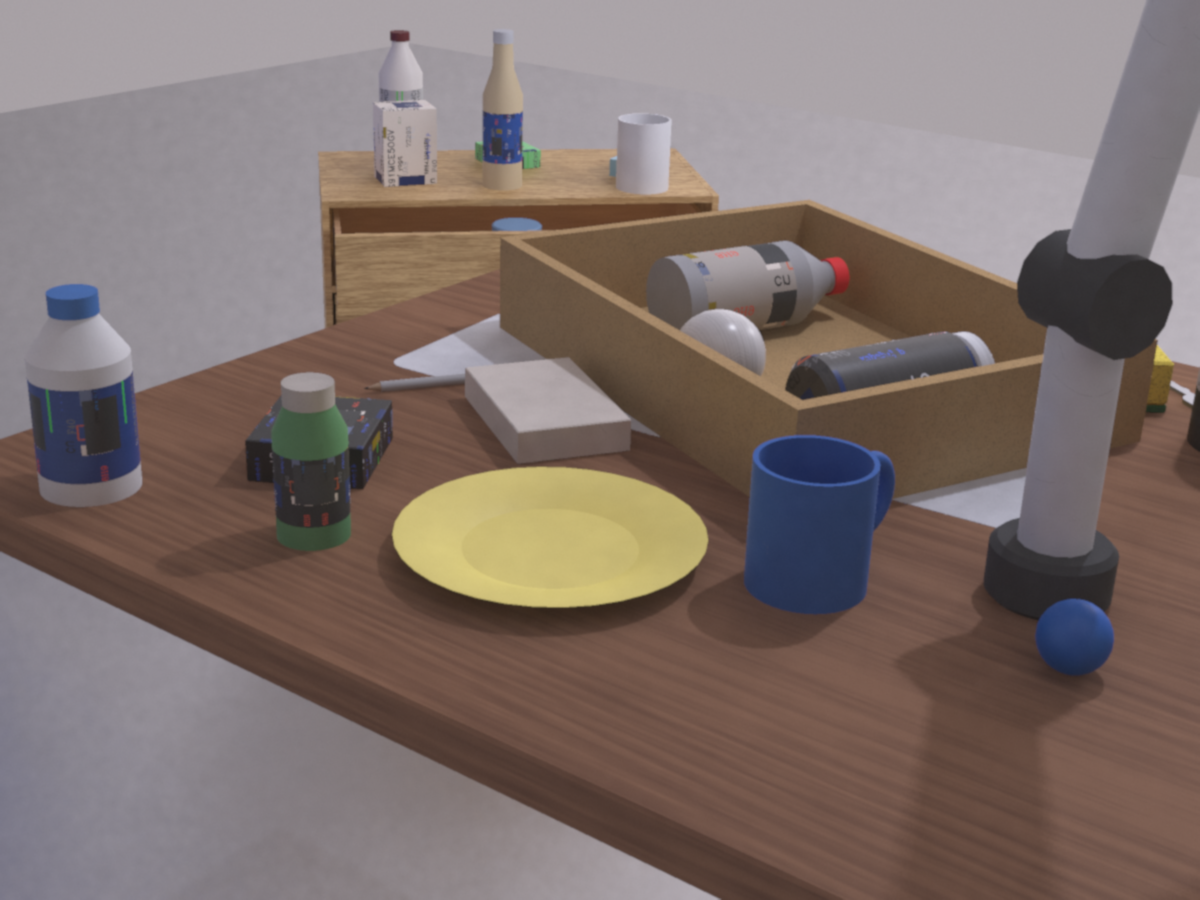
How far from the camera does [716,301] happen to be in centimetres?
126.6

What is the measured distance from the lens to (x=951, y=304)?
1279 mm

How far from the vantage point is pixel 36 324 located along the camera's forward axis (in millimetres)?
3801

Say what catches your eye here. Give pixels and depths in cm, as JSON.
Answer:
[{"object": "bottle", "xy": [744, 284], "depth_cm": 127.8}]

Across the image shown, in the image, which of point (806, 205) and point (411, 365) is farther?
point (806, 205)

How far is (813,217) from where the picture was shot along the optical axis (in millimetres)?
1416

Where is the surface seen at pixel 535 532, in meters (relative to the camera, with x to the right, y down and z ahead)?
(-0.038, 0.049, 0.978)

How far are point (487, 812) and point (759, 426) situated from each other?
1.238 meters

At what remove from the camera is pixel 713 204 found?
2.490m

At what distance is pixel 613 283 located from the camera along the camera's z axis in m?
1.352

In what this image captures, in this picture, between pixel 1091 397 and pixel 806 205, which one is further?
pixel 806 205

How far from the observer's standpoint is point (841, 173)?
212.36 inches

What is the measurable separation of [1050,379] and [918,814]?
260 millimetres

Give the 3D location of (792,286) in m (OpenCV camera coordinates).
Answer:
(0.152, -0.129, 1.299)

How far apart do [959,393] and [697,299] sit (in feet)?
0.906

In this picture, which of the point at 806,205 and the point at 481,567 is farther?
the point at 806,205

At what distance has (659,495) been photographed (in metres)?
1.009

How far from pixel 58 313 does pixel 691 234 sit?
1.883ft
